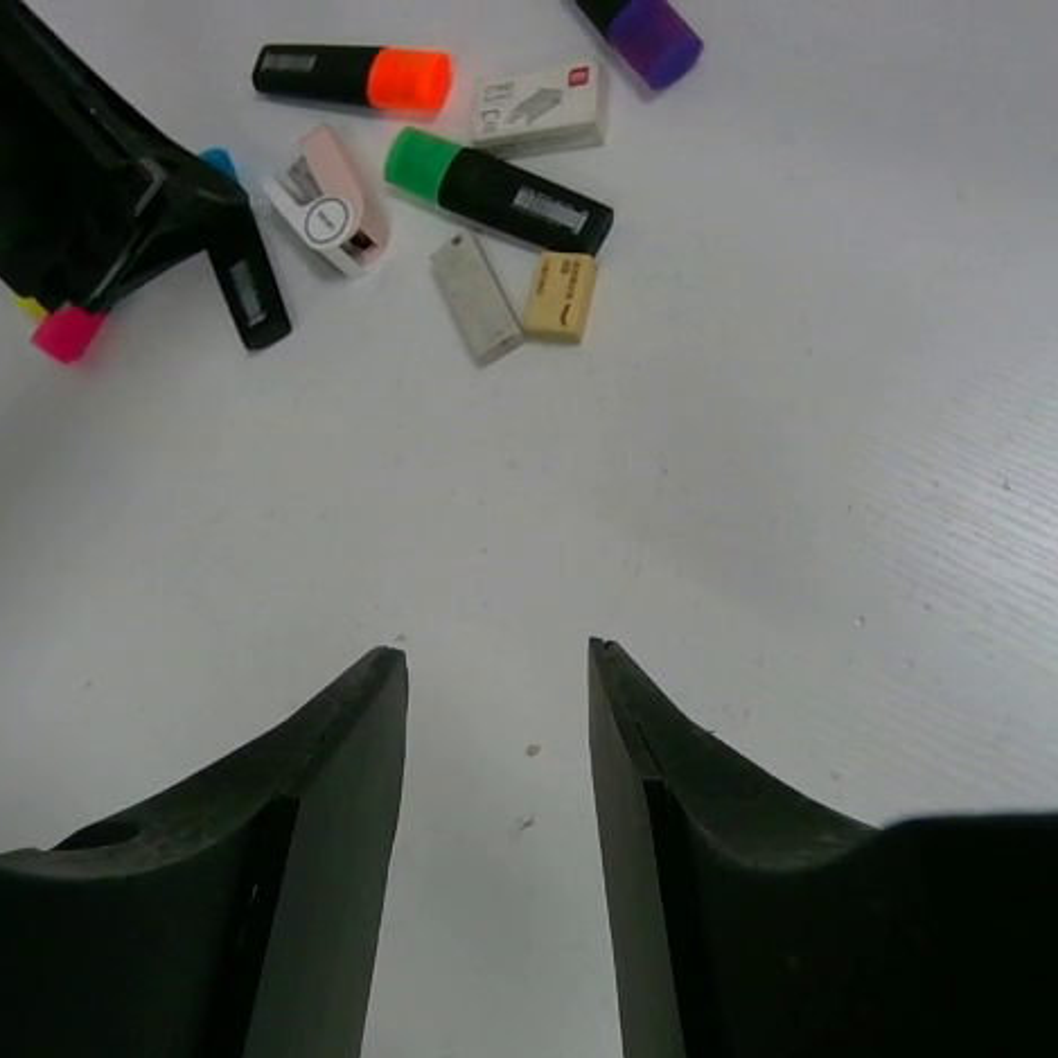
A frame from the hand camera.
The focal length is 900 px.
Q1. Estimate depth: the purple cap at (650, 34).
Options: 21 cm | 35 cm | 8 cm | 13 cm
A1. 35 cm

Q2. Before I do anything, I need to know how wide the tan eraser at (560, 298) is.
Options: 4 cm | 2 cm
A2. 2 cm

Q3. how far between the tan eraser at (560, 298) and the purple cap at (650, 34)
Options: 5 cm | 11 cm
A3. 11 cm

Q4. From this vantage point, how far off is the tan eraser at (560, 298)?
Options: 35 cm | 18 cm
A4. 35 cm

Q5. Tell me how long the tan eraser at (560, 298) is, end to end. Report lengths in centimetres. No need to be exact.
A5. 3 cm

